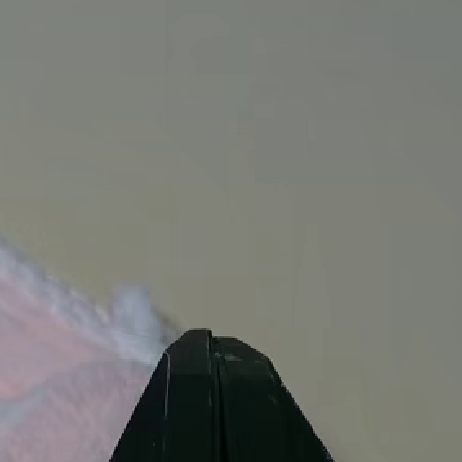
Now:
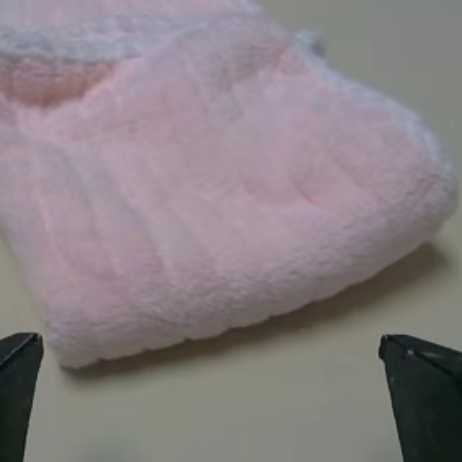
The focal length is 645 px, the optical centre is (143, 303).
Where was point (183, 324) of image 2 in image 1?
out of view
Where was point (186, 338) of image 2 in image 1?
out of view
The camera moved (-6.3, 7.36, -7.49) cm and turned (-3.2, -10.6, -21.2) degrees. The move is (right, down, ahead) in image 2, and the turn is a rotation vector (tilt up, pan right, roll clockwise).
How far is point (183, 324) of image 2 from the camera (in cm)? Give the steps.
In image 1: out of view, so can't triangulate
Estimated depth ≈ 17.4 cm
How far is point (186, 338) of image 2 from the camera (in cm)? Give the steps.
In image 1: out of view, so can't triangulate
Estimated depth ≈ 17.8 cm
